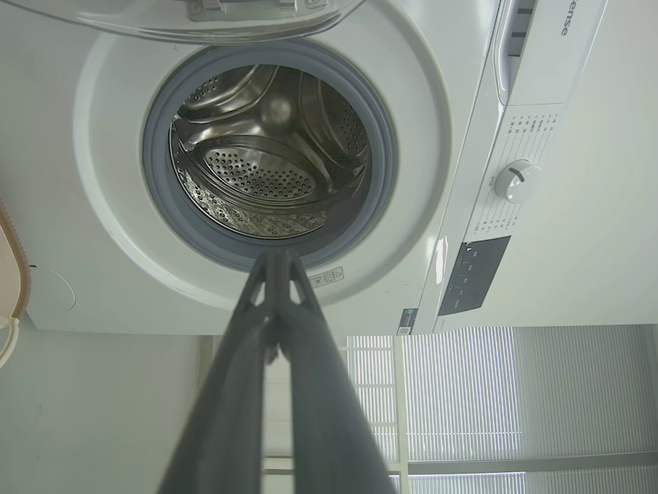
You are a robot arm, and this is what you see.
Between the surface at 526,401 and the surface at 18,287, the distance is 2586 mm.
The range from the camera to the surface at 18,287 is 407 mm.
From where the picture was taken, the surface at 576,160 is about 499 mm away.
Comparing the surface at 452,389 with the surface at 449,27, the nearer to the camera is the surface at 449,27.
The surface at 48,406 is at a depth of 634 mm.
